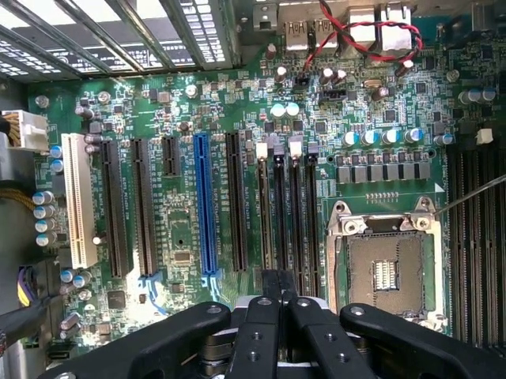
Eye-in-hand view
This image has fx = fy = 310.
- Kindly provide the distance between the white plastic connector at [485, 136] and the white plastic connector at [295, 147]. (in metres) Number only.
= 0.114
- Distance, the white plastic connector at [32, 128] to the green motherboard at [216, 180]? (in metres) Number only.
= 0.118
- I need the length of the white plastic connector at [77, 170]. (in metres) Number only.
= 0.085
